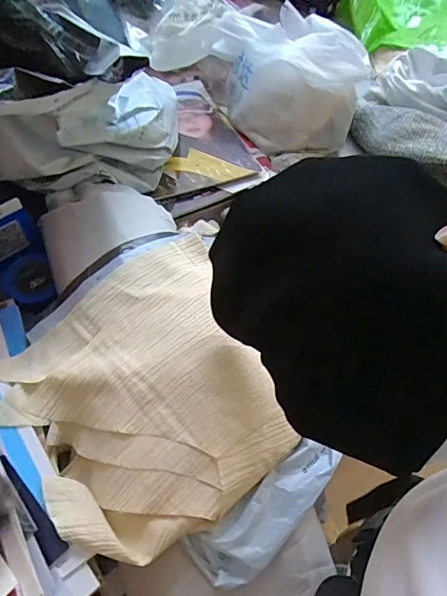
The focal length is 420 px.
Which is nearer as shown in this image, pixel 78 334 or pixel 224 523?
pixel 224 523

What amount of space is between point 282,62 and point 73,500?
0.80 meters

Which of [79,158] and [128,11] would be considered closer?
[79,158]

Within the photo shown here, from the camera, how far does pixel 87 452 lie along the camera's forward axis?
47.8 cm

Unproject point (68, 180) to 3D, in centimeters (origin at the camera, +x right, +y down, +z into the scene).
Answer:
(-23.5, -17.9, 66.1)

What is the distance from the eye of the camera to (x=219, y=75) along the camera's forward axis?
105.0 cm

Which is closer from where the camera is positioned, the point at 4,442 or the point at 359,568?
the point at 359,568

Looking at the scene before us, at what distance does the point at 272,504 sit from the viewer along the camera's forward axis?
1.509ft

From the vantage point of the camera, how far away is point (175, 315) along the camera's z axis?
54.1 cm

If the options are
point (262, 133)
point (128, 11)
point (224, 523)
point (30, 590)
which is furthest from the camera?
point (128, 11)

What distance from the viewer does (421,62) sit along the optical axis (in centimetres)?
92.0

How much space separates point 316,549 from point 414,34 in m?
1.25

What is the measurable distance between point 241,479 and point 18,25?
678 mm

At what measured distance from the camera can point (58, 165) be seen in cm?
66.2

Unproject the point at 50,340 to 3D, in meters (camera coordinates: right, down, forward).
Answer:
(-0.218, 0.054, 0.546)

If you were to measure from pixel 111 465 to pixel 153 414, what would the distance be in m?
0.07

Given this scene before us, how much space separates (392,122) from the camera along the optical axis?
90.1cm

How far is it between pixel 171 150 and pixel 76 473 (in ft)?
1.82

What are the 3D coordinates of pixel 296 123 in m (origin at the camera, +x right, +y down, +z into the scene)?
(0.149, -0.354, 0.854)

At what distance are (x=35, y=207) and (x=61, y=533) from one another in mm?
480

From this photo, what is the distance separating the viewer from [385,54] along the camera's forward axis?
105.2cm

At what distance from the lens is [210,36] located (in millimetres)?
923

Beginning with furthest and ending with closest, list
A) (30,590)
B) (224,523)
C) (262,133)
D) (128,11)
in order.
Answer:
(128,11)
(262,133)
(224,523)
(30,590)
